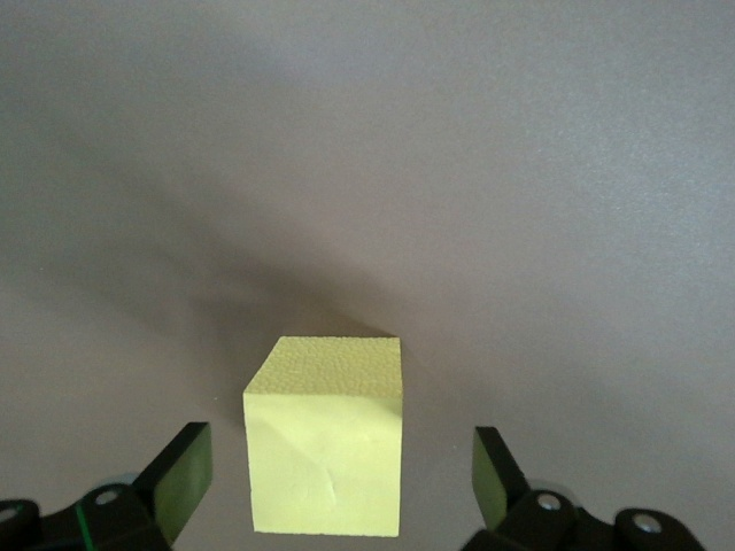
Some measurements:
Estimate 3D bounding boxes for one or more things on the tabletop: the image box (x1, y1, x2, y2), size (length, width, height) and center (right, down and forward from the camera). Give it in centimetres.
yellow foam block: [243, 337, 402, 536]; [6.2, 5.8, 6.4]; [-1.4, 6.4, 19.8] cm

